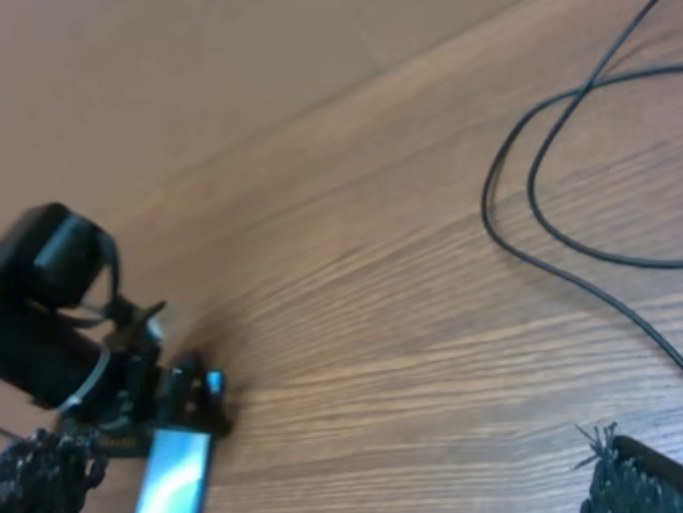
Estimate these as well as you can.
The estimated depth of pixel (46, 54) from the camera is 64 cm.
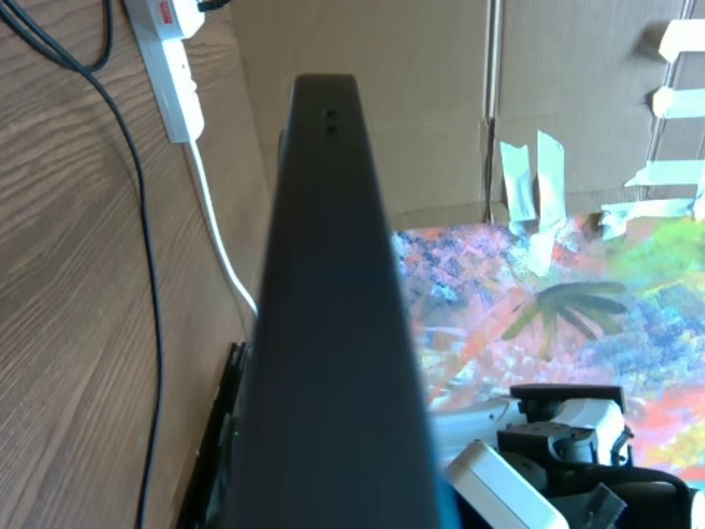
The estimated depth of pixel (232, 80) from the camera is 75 cm.
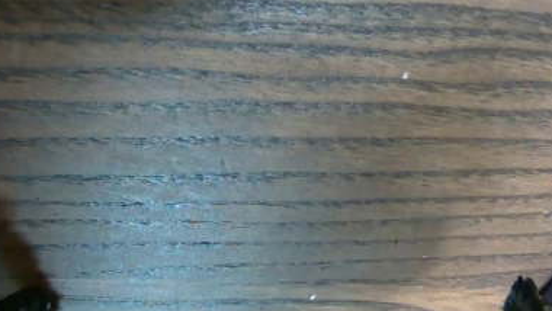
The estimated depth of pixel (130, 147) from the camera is 8 cm.
